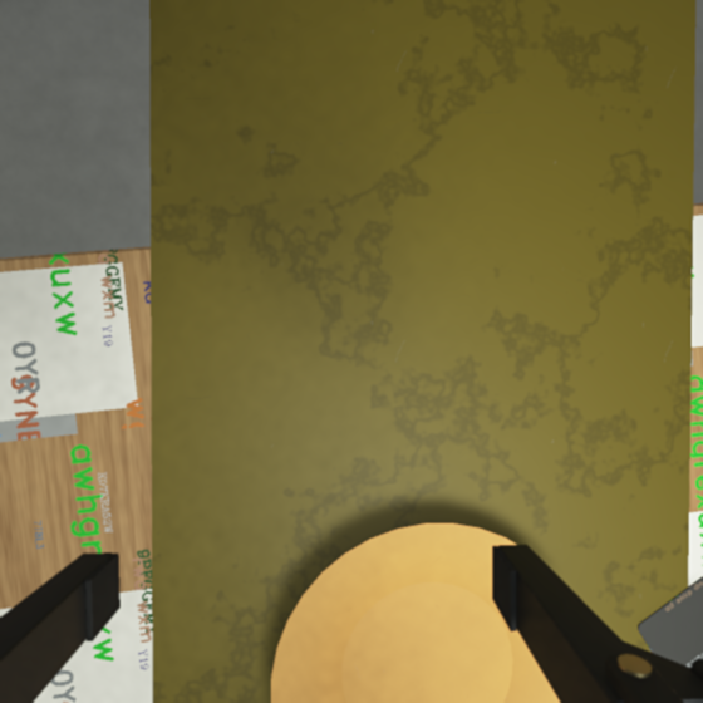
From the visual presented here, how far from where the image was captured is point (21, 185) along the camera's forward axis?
39.23 inches

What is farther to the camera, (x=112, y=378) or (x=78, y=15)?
(x=78, y=15)

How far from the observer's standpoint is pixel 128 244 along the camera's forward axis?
1.02 meters

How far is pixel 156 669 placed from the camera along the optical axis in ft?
0.81

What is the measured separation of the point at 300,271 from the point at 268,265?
0.02 m

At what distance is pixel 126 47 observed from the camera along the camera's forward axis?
1.01 meters

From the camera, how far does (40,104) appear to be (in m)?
1.00

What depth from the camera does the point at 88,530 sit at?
0.24 metres

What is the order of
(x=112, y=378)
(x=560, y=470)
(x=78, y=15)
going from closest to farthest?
(x=112, y=378) < (x=560, y=470) < (x=78, y=15)

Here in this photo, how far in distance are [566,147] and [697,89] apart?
3.991 ft

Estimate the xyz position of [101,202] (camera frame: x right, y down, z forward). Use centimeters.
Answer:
(-52.6, -31.2, 101.1)

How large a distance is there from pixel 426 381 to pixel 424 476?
0.05m

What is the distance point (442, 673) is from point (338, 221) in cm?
24.6

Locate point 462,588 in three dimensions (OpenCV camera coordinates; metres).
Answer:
(0.059, 0.126, 0.257)

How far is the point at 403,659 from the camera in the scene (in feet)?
0.83

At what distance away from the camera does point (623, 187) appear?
0.27 m

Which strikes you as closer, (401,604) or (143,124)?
(401,604)

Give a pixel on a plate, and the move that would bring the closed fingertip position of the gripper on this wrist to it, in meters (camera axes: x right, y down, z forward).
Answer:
(407, 627), offset (0.041, 0.087, 0.130)
